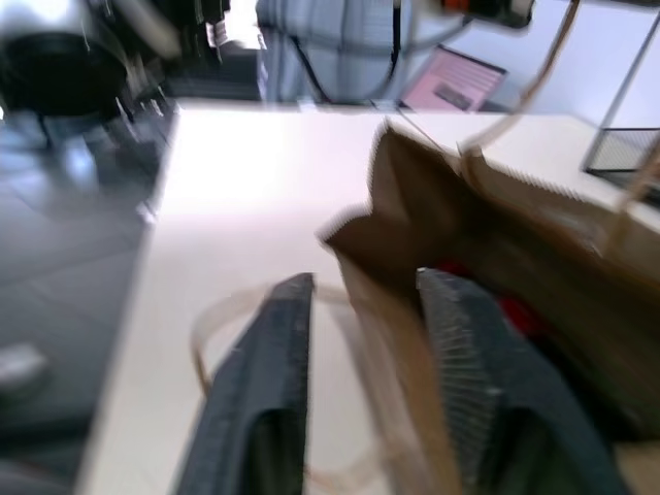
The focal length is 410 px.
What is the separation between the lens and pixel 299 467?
6.6 centimetres

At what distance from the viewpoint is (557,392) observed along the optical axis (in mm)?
60

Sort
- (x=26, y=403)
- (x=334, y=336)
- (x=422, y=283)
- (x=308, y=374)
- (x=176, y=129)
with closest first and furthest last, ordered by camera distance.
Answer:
(x=308, y=374) < (x=422, y=283) < (x=334, y=336) < (x=176, y=129) < (x=26, y=403)

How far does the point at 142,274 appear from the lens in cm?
31.8

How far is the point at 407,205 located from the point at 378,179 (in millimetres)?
25

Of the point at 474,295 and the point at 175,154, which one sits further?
the point at 175,154

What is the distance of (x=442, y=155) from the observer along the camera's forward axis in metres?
0.24

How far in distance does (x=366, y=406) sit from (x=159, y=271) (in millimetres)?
195

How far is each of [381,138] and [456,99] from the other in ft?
2.78

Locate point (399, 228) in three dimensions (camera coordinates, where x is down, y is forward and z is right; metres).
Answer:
(-0.011, 0.269, 0.048)

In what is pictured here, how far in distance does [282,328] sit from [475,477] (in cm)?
4.1

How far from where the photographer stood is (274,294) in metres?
0.08

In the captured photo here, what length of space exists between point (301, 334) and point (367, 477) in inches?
6.34

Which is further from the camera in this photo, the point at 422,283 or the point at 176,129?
the point at 176,129

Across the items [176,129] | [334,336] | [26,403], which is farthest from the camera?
[26,403]

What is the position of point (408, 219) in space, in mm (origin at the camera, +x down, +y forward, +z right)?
(-17, 268, 54)

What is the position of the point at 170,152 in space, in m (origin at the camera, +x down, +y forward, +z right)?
(-0.114, 0.495, -0.189)

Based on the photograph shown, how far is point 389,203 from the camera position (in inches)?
10.48

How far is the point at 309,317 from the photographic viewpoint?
7.9cm

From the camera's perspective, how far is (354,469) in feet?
0.66

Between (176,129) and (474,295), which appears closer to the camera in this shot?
(474,295)

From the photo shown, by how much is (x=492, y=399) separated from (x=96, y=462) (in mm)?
212

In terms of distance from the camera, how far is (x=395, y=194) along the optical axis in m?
0.27
